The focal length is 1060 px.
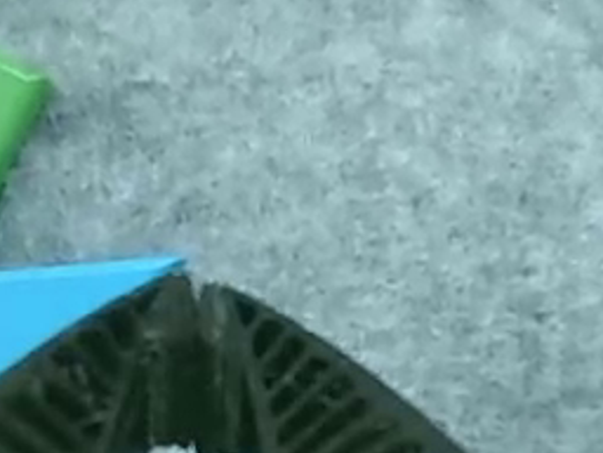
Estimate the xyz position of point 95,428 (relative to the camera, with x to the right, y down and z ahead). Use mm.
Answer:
(-19, 19, 102)

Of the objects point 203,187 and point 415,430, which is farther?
point 203,187

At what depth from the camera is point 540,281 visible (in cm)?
16.8

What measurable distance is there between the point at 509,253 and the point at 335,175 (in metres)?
0.030

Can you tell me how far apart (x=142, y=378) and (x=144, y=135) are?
67 mm

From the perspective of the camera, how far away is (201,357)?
122 millimetres

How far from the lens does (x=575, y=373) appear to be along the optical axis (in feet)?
0.551

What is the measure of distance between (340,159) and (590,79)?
0.042 meters

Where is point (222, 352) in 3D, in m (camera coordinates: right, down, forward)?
(-0.009, 0.014, 0.119)

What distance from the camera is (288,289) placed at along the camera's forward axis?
0.169 meters

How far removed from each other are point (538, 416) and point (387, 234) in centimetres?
3.5

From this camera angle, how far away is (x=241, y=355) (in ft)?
0.380

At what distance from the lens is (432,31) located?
17.2 cm

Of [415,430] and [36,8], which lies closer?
[415,430]

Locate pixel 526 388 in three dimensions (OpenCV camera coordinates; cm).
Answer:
(3.4, 2.4, 16.8)

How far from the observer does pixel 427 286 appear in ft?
0.551

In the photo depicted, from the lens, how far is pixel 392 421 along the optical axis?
0.104m

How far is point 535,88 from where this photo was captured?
171 mm
